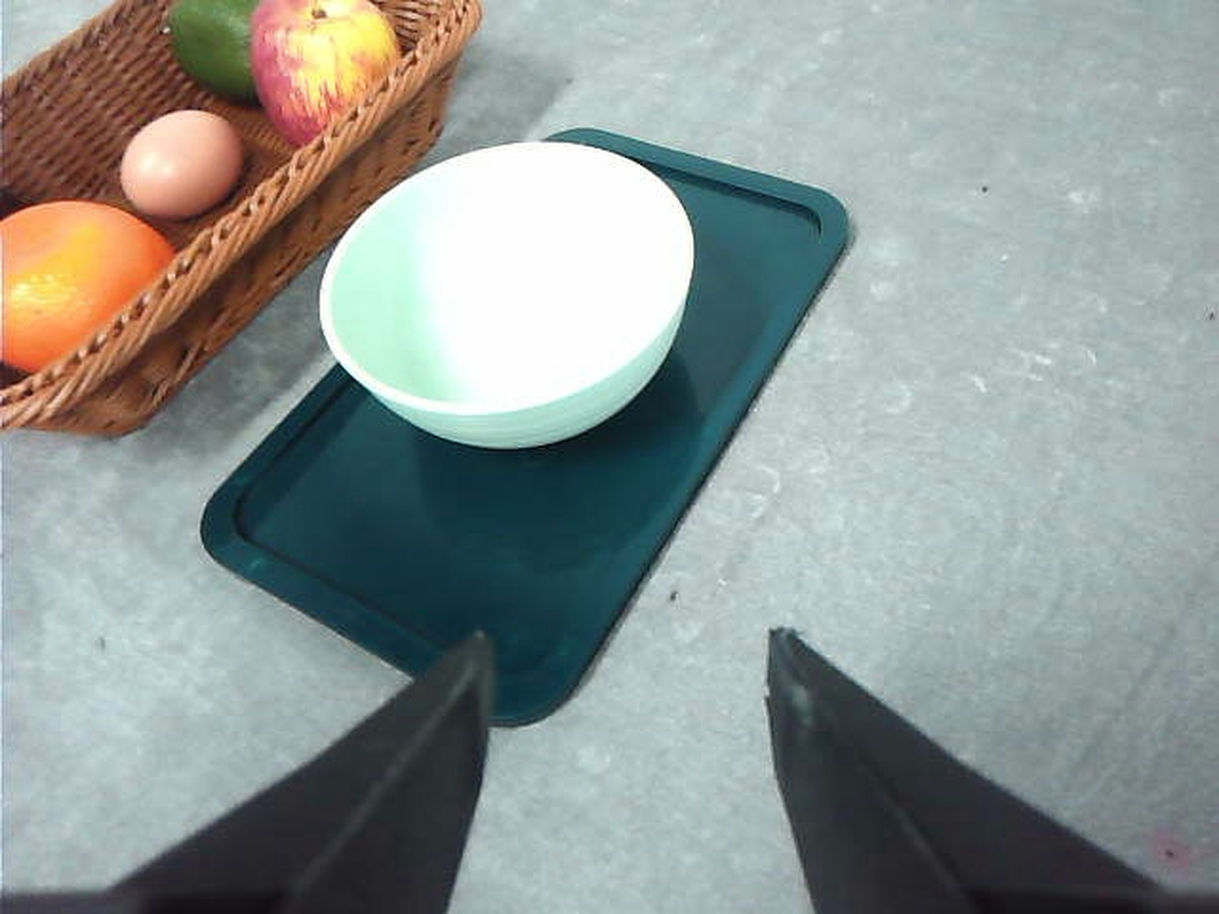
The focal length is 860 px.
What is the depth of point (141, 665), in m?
0.30
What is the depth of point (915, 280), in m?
0.36
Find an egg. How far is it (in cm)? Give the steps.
Location: (181, 162)
Opposite edges: (182, 111), (182, 218)
Size in the image = 218 - 111 = 107 px
Real size ~ 4.8 cm
Depth = focal length * real size / size in the image = 860 * 4.8 / 107 = 38.6 cm
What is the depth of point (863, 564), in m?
0.29
